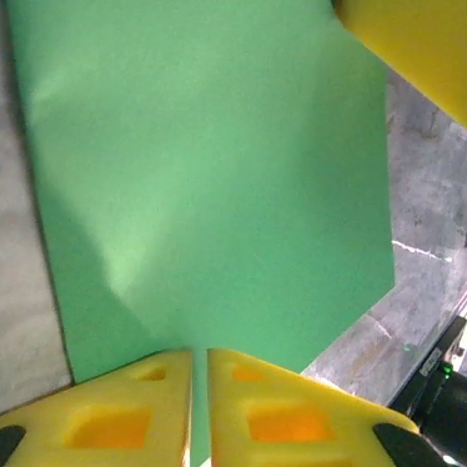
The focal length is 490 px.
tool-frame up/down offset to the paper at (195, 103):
Up by 5.1 centimetres.
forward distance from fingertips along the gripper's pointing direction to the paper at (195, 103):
0.6 centimetres.
